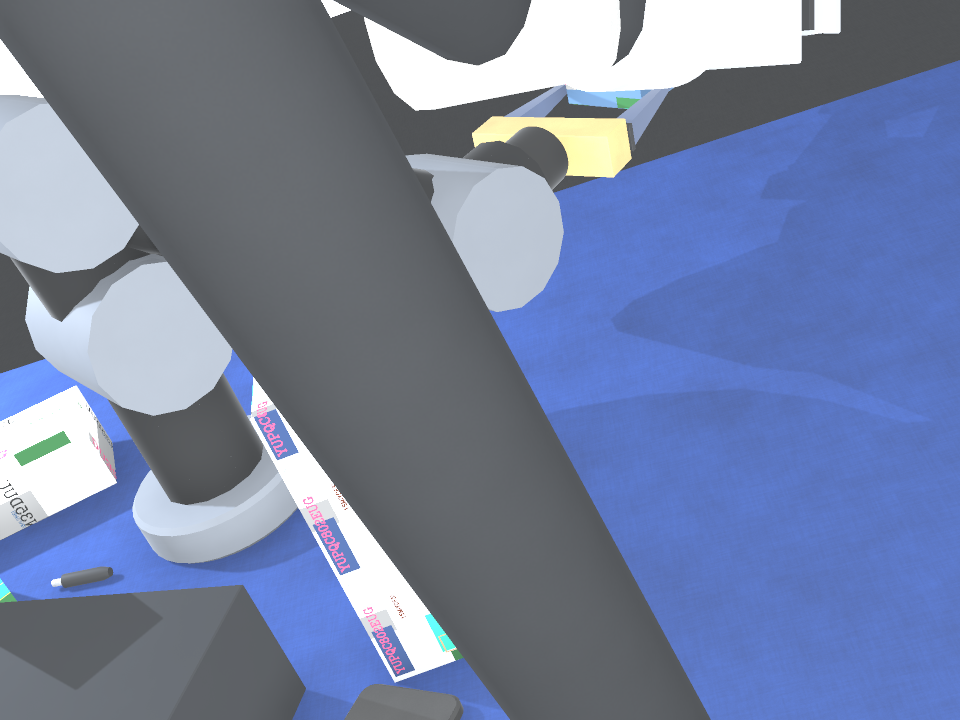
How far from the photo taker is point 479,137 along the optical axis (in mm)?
1018

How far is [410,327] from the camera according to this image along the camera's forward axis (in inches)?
10.10

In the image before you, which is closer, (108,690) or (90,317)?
(108,690)

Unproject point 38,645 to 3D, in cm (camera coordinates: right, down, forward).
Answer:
(-25.8, 16.7, 70.7)

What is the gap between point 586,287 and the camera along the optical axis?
3.352 feet

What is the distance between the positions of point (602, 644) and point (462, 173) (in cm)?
56.9

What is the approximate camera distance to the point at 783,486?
738 millimetres

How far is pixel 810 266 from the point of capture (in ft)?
3.051

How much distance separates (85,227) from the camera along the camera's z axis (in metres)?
0.756

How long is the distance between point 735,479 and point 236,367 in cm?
53.4

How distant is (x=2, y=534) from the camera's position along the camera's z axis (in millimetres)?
1006

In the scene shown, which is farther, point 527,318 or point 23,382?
point 23,382

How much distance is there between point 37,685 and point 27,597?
0.871 feet

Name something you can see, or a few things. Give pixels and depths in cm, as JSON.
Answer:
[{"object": "plug", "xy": [83, 577], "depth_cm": 90.4}]

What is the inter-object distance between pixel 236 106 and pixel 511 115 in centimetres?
86.1

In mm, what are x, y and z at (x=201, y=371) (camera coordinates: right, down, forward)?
(-190, 8, 828)

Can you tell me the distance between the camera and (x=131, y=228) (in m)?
0.775

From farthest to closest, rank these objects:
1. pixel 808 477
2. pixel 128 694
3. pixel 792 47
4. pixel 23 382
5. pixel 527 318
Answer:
pixel 23 382 → pixel 527 318 → pixel 808 477 → pixel 128 694 → pixel 792 47
